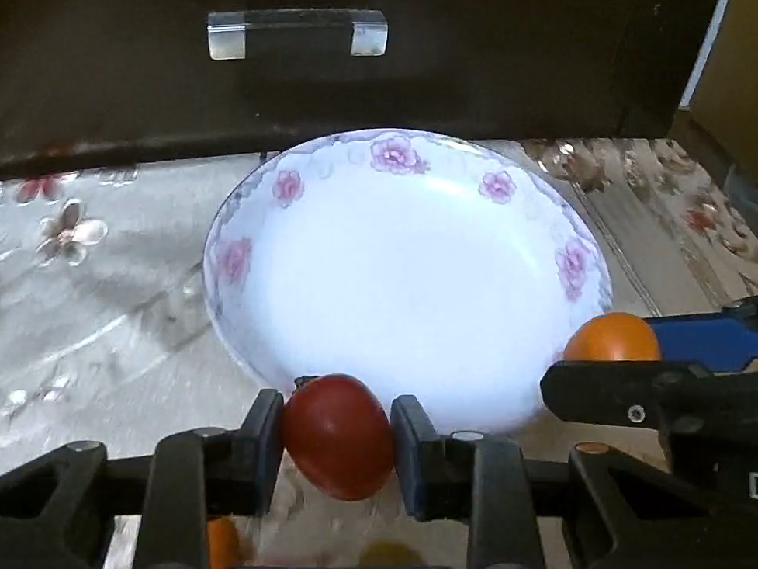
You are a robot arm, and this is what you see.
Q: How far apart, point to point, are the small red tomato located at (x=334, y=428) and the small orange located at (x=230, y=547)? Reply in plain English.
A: Best guess: 75 mm.
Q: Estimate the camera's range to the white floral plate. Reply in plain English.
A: I'd say 281 mm.
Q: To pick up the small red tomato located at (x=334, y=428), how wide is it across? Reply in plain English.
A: Roughly 27 mm.
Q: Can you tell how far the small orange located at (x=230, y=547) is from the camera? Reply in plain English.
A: Depth: 177 mm.
